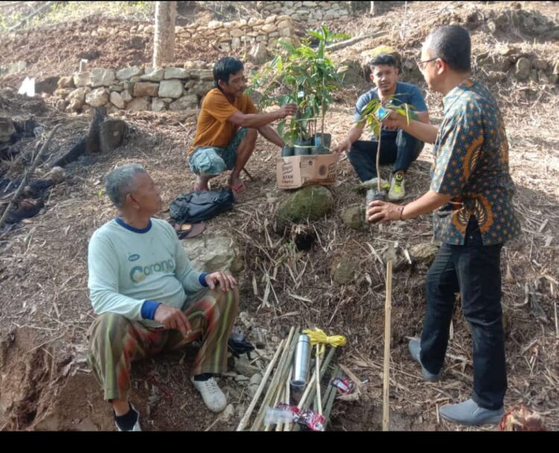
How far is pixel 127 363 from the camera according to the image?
8.98ft

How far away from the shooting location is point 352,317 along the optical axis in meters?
3.89

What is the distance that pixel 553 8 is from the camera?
959 centimetres

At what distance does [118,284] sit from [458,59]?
230 centimetres

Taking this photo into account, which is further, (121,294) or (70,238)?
(70,238)

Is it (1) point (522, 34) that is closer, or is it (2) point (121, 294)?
(2) point (121, 294)

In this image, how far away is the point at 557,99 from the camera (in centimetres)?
676

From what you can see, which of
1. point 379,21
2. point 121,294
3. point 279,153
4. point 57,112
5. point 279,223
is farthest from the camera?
point 379,21

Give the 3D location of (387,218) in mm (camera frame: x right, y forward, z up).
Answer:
(609, 2713, 44)

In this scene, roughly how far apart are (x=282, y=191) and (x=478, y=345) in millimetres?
2503

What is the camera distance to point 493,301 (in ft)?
8.82

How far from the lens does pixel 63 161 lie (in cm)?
624

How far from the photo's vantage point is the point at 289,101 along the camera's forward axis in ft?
15.0

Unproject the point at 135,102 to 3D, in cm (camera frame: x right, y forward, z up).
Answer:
(-236, 791, 203)

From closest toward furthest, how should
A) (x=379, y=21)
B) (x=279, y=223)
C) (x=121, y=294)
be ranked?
(x=121, y=294) < (x=279, y=223) < (x=379, y=21)

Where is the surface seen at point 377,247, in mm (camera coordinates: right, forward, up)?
(836, 4121, -181)

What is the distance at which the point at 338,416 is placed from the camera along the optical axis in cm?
316

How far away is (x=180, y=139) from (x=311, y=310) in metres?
3.62

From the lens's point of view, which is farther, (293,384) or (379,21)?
(379,21)

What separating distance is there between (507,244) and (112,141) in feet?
16.4

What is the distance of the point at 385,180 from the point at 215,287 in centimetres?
229

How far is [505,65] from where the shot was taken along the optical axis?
7.20 meters

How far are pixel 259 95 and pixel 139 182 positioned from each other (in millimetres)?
5169
